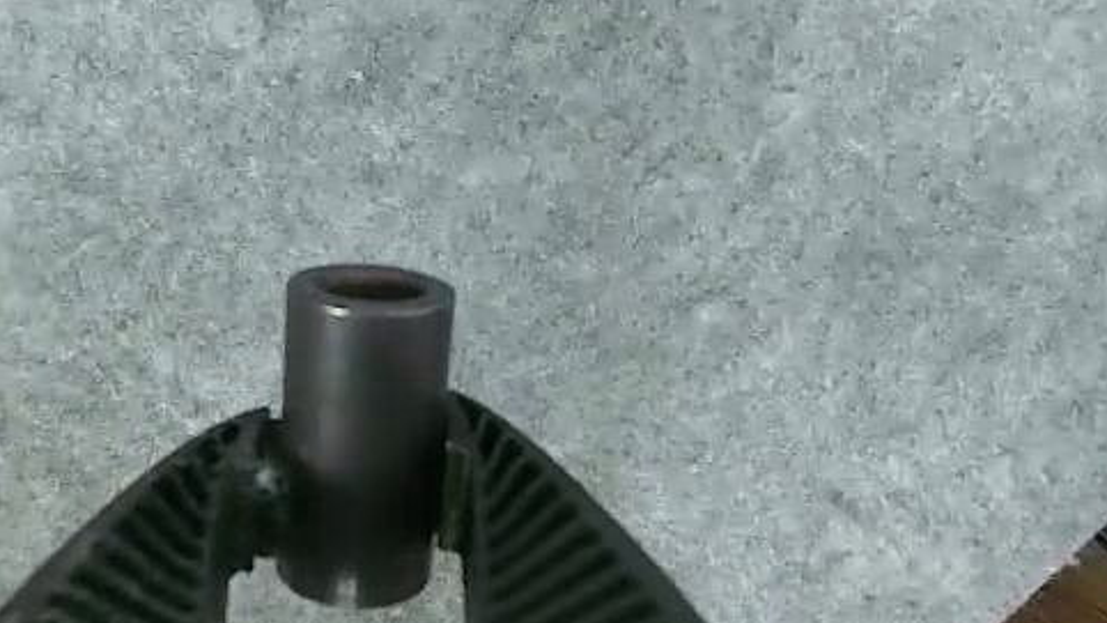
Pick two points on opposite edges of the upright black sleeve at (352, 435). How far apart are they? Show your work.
Real span: about 1.9 cm
Opposite edges: (278, 431), (443, 440)
Span in the image = sqrt((443 - 278)^2 + (440 - 431)^2) = 165 px
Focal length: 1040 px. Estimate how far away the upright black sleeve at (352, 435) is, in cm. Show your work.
Depth = focal length * real span / span in the image = 1040 * 1.9 / 165 = 12.0 cm
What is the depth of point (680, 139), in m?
0.226
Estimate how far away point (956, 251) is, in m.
0.228
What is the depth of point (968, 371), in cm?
23.2
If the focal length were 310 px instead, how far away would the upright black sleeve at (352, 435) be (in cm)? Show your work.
Depth = focal length * real span / span in the image = 310 * 1.9 / 165 = 3.6 cm
